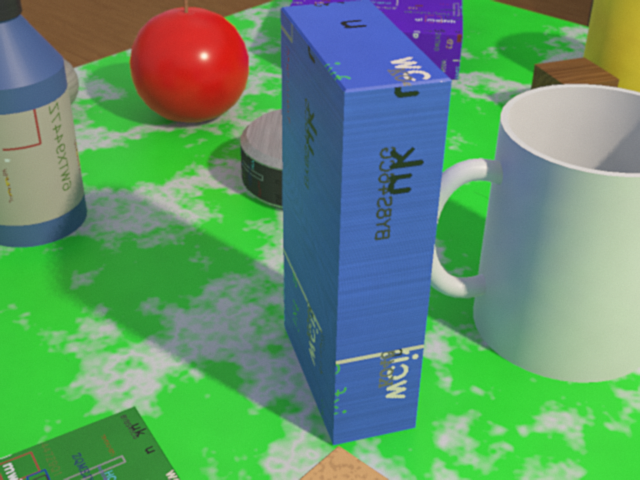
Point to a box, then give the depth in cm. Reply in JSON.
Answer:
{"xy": [359, 210], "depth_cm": 31.7}

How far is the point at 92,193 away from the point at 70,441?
23.2 centimetres

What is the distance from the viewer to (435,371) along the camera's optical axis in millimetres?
423

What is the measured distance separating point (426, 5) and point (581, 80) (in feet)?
0.603

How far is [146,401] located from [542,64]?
385mm

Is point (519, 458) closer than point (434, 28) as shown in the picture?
Yes

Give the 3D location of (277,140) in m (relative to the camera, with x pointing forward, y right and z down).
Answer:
(0.543, -0.026, -0.061)

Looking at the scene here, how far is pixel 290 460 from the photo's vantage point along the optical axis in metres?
0.375

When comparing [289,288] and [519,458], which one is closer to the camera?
[519,458]

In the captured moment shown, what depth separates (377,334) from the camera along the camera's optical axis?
353 millimetres

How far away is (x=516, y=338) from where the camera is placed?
0.420 meters

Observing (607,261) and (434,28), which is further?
(434,28)

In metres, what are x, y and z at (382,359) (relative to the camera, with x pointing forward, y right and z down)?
(0.362, 0.026, 0.049)

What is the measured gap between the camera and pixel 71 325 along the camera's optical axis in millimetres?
447

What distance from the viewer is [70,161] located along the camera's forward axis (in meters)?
0.499

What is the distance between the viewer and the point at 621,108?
42.9 cm

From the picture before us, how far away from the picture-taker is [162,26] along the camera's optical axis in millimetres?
596

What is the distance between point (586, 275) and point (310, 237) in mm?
123
